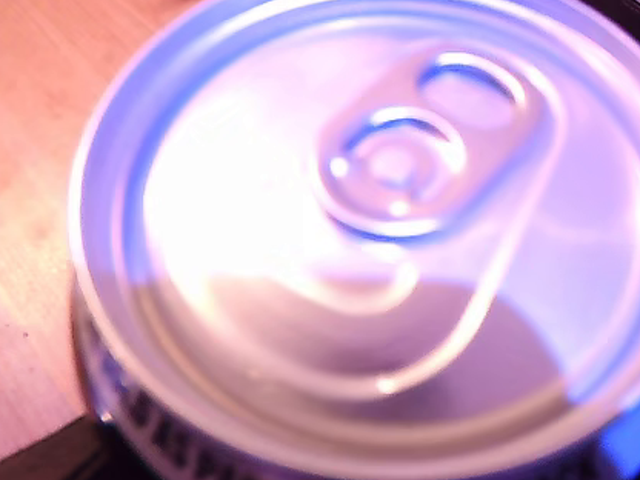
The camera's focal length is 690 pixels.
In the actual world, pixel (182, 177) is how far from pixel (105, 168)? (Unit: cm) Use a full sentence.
Going straight from pixel (182, 177) to pixel (105, 168) covers 1.0 cm.
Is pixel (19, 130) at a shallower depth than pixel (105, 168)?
no
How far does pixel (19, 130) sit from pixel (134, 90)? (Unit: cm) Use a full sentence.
The distance from pixel (134, 90) to pixel (19, 130) is 29.1 cm.
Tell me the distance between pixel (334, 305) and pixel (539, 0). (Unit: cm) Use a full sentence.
The vector from pixel (334, 305) to pixel (539, 0) has a length of 5.8 cm.
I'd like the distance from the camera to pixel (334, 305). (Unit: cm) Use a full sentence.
The distance from the camera to pixel (334, 305) is 8.5 cm.
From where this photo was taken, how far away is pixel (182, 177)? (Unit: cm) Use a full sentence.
The estimated depth of pixel (182, 177) from the camera is 9.5 cm.
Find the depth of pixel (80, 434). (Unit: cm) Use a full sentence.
The camera sees pixel (80, 434) at a depth of 10.0 cm.
